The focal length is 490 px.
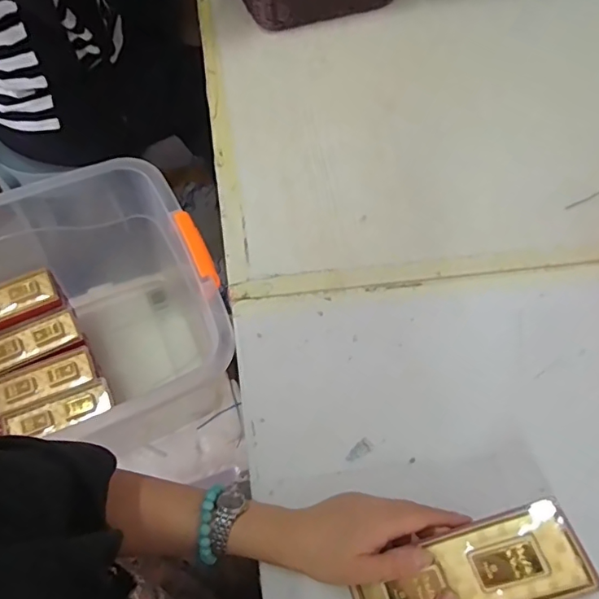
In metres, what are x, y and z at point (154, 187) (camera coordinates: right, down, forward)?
(-0.217, -0.163, 0.734)

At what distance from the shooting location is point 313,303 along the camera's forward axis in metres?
0.54

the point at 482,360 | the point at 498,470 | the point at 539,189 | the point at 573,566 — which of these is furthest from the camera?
the point at 539,189

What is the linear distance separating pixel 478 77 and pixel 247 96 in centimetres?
30.2

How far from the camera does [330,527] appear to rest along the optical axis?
14.74 inches

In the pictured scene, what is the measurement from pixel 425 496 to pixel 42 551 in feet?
1.08

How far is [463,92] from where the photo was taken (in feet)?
2.24

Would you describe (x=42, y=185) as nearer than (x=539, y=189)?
No

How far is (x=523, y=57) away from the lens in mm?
715

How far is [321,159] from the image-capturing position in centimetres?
62.8

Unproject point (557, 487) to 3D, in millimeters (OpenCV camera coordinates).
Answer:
(242, 180, 474)

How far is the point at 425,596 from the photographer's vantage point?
0.36 meters

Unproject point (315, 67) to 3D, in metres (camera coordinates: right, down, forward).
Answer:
(0.018, -0.307, 0.697)

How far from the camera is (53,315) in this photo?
0.82 metres

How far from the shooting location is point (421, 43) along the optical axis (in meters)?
0.73

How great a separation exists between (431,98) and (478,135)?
8.1cm

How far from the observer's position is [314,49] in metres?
0.72

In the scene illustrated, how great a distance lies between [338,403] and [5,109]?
2.583 feet

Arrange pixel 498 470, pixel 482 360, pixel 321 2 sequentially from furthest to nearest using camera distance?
pixel 321 2, pixel 482 360, pixel 498 470

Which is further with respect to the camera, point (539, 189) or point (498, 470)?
point (539, 189)

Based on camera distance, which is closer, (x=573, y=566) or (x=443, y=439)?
(x=573, y=566)

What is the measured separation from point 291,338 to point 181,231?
0.27 m

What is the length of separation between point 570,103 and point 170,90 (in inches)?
27.79
